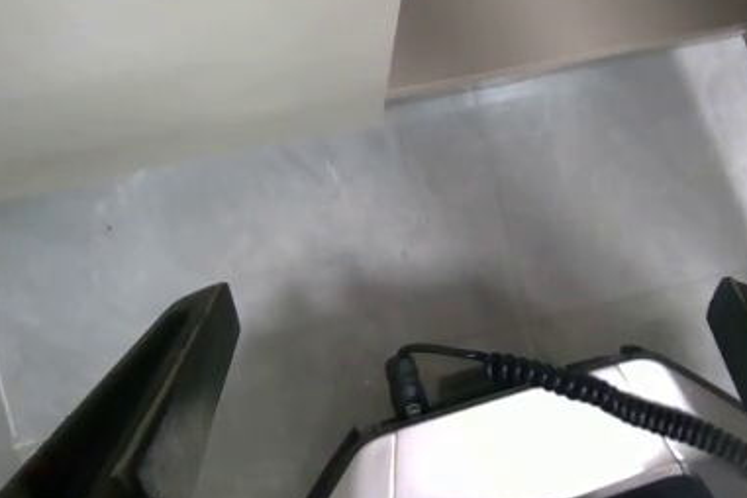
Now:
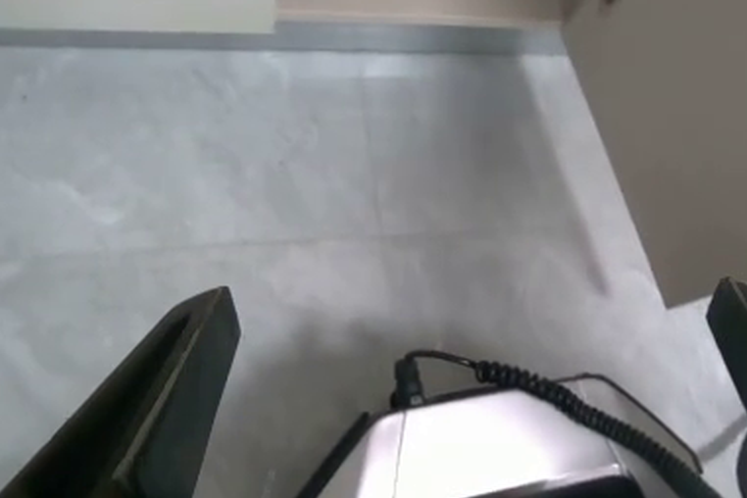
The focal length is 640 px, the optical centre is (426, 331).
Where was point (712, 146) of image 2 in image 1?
out of view
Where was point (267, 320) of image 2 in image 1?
hidden
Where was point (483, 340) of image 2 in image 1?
hidden
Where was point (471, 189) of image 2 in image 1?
[630, 240]
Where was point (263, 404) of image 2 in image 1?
out of view
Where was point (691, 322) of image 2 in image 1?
out of view
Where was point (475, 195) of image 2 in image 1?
[636, 246]
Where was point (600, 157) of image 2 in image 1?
out of view
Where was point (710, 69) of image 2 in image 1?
out of view
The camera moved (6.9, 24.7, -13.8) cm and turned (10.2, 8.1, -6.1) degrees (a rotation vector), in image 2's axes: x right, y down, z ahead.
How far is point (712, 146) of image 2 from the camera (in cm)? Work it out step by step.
In image 1: out of view, so can't triangulate
Depth: about 65.2 cm
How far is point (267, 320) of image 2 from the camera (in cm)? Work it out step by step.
In image 1: hidden, so can't triangulate
Depth: about 79.3 cm
